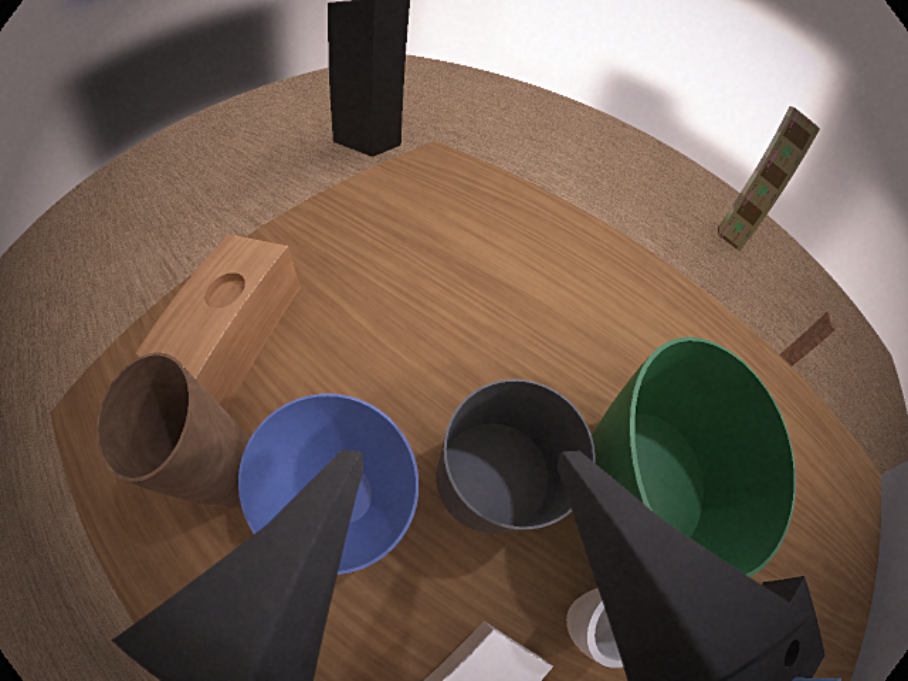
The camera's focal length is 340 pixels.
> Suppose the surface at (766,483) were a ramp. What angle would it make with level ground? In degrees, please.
84
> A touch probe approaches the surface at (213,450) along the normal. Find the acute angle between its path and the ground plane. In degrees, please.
2
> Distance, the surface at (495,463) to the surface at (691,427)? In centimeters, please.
15.0
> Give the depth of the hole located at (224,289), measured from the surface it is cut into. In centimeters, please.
0.7
